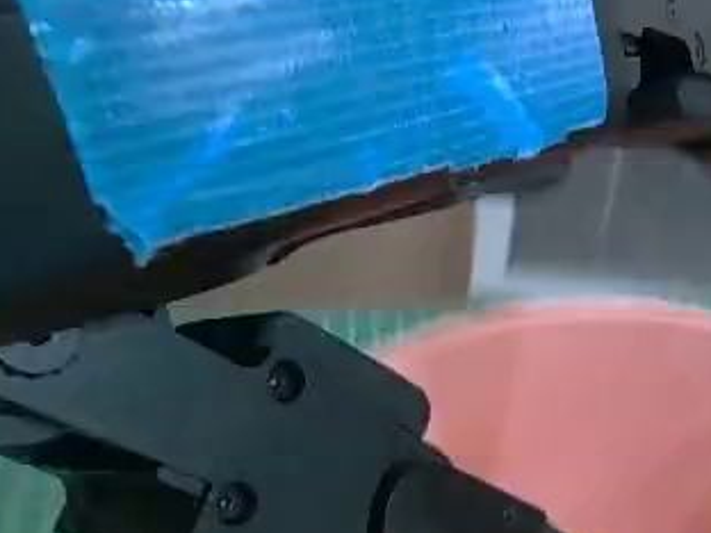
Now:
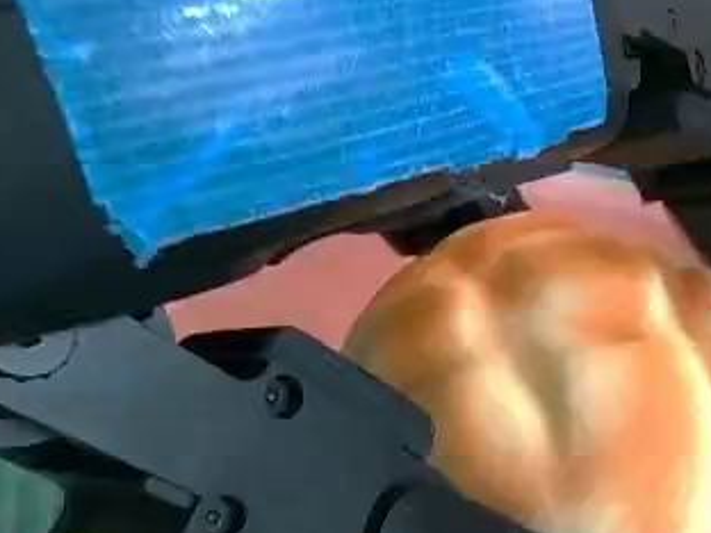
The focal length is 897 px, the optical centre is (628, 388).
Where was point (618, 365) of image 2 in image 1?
moved
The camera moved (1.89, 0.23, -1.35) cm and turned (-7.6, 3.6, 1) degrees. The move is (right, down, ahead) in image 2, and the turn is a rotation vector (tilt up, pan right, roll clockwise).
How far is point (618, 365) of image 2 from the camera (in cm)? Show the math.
In image 1: it moved, so can't triangulate
Depth ≈ 13.3 cm
